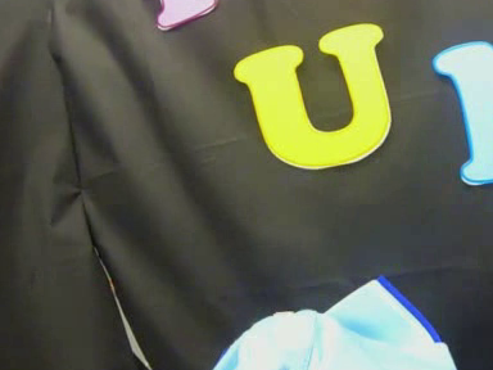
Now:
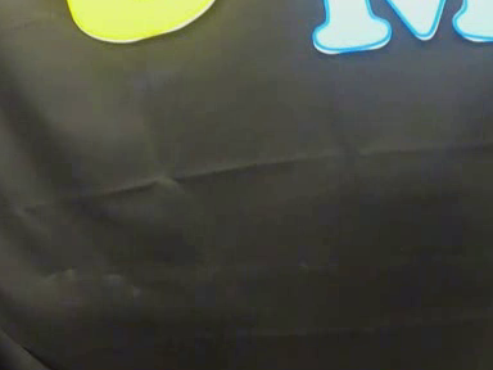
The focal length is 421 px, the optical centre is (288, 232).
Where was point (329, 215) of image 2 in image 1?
[472, 308]
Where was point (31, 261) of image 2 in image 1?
[215, 337]
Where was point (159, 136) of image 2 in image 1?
[342, 246]
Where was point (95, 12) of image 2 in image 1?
[287, 141]
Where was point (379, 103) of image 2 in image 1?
out of view
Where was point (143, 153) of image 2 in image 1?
[327, 258]
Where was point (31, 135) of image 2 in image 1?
[229, 237]
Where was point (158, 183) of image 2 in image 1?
[338, 281]
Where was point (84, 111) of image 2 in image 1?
[278, 221]
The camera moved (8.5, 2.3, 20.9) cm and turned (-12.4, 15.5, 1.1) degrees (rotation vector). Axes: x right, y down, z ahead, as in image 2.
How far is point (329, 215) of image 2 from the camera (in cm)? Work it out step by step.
In image 1: (472, 308)
Lens distortion: too large to triangulate
Depth by eye ≈ 69.5 cm
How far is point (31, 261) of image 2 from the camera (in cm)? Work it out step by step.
In image 1: (215, 337)
Lens distortion: too large to triangulate
Depth by eye ≈ 75.2 cm
